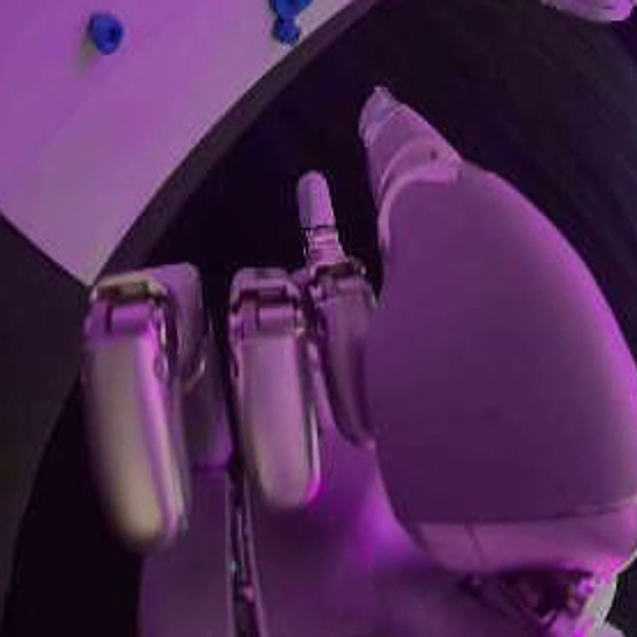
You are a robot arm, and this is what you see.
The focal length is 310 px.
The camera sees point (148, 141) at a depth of 19.0 centimeters.
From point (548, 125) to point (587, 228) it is 34.4 centimeters.
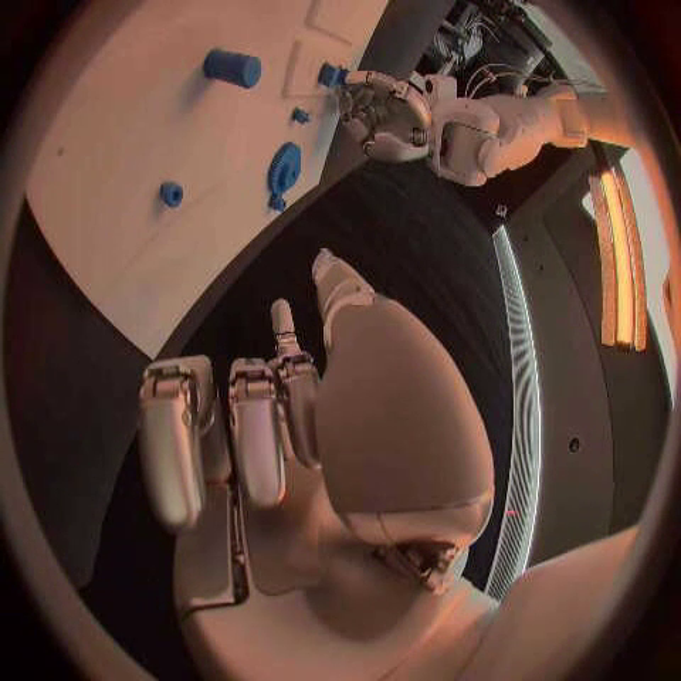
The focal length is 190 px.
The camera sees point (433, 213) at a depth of 125.7 centimeters.
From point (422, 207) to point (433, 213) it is 13.2 centimeters.
